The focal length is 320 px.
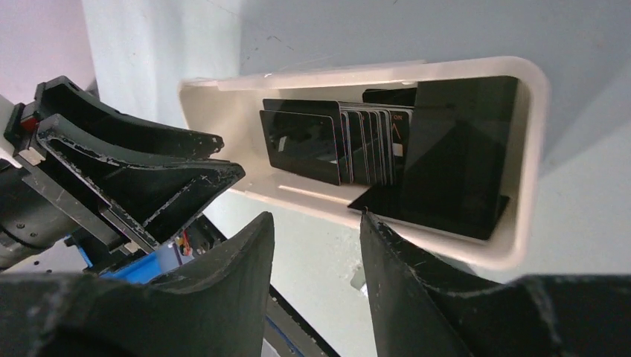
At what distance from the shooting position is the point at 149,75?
421 millimetres

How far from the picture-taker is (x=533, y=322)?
36mm

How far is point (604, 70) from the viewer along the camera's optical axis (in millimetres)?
147

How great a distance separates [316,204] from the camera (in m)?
0.225

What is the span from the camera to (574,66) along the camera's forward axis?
153 millimetres

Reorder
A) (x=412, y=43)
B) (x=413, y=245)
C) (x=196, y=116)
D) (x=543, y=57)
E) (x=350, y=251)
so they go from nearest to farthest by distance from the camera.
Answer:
(x=413, y=245) → (x=543, y=57) → (x=412, y=43) → (x=196, y=116) → (x=350, y=251)

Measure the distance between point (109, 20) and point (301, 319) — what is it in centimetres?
48.3

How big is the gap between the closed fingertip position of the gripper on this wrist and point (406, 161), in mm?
73

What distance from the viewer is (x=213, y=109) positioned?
0.980 feet

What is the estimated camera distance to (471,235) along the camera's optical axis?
16.4 centimetres

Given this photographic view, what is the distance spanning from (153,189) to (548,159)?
23.6 centimetres

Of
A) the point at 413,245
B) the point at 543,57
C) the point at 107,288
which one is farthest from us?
the point at 543,57

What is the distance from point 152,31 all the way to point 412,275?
0.421 m

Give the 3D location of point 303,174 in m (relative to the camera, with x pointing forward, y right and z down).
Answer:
(0.265, -0.012, -0.005)

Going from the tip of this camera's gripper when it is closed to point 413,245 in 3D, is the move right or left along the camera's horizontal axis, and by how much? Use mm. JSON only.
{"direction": "right", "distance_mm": 31}

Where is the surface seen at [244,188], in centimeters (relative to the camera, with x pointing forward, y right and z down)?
(27.6, -6.4, 0.7)

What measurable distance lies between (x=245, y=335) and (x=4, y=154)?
6.40 inches

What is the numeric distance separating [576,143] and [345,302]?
0.262 m

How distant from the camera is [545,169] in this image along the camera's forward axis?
17.8cm

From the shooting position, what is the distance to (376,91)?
20.2cm

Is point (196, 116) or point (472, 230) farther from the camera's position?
point (196, 116)

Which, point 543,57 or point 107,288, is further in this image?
point 543,57

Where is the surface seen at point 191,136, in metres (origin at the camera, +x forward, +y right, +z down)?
(0.263, -0.104, -0.036)

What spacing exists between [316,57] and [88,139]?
0.160 m

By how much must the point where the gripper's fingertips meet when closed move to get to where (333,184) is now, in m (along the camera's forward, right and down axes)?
(0.095, 0.012, -0.014)

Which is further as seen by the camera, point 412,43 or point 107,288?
point 412,43

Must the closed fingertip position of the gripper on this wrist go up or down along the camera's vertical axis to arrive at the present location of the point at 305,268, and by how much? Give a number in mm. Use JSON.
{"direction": "down", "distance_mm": 86}
